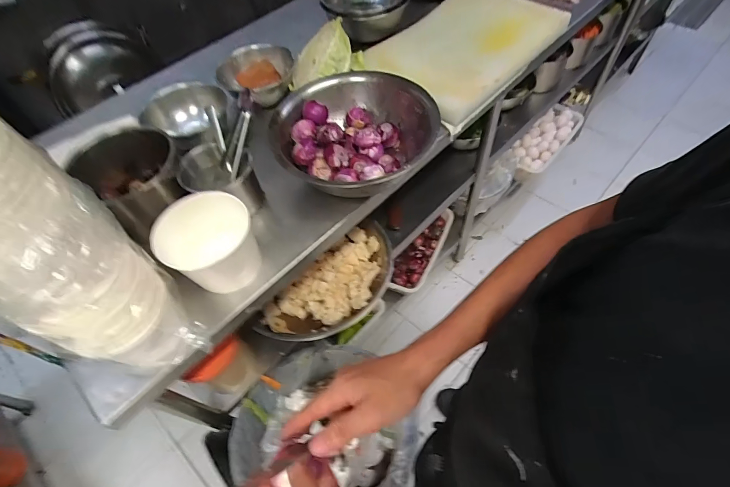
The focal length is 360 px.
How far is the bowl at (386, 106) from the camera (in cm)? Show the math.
Opposite edges: (269, 132), (440, 132)
Actual size ≈ 31.1 cm
Size in the image = 440 − 269 = 171 px
Distance = focal length × actual size ÷ size in the image = 360 × 31.1 ÷ 171 = 65.5 cm
